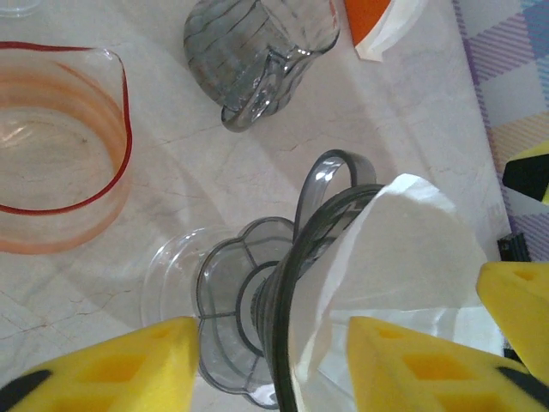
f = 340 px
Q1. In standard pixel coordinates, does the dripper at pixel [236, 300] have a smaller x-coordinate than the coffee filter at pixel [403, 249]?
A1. Yes.

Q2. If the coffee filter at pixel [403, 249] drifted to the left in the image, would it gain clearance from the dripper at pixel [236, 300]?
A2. No.

